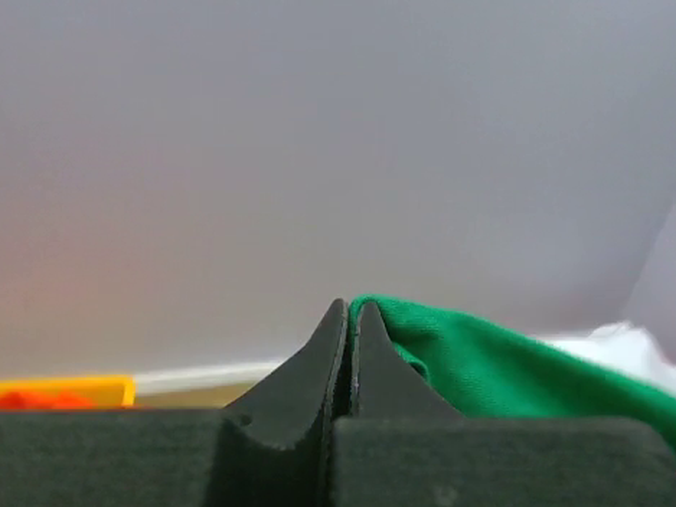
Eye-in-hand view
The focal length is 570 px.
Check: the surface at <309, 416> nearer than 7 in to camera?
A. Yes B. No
A. Yes
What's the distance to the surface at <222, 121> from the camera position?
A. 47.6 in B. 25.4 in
B. 25.4 in
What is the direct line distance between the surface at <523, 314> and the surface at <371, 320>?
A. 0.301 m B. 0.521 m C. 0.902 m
C. 0.902 m
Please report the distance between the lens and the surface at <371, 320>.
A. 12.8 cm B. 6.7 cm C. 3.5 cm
A. 12.8 cm
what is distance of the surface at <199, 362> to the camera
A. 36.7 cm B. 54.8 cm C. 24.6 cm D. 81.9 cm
D. 81.9 cm
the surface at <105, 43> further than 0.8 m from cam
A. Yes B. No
B. No
